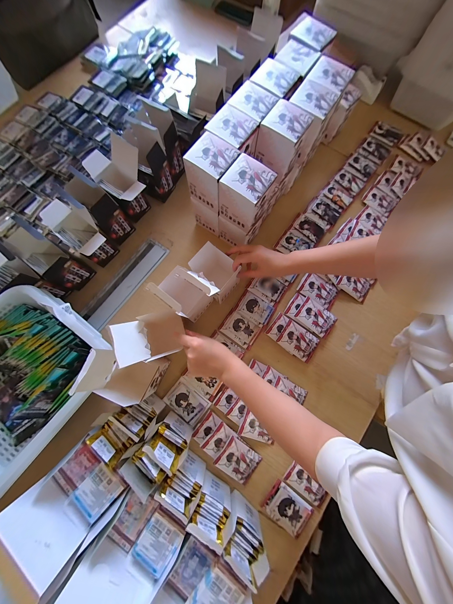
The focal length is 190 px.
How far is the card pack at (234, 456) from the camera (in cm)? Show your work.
Edges: (223, 448), (254, 470)
Real size ~ 9.0 cm
Size in pixels = sqrt((254 - 223)**2 + (470 - 448)**2) = 38 px
Distance from the camera = focal length * real size / size in pixels = 190 * 9.0 / 38 = 45.0 cm
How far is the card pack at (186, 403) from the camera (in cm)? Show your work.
Edges: (170, 389), (203, 417)
Real size ~ 10.7 cm
Size in pixels = sqrt((203 - 170)**2 + (417 - 389)**2) = 43 px
Distance from the camera = focal length * real size / size in pixels = 190 * 10.7 / 43 = 47.3 cm
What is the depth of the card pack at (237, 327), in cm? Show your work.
Edges: (225, 319), (255, 339)
Real size ~ 9.7 cm
Size in pixels = sqrt((255 - 225)**2 + (339 - 319)**2) = 36 px
Distance from the camera = focal length * real size / size in pixels = 190 * 9.7 / 36 = 51.2 cm
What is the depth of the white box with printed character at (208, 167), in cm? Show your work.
Edges: (219, 137), (194, 200)
Real size ~ 15.0 cm
Size in pixels = sqrt((219 - 194)**2 + (200 - 137)**2) = 68 px
Distance from the camera = focal length * real size / size in pixels = 190 * 15.0 / 68 = 41.9 cm
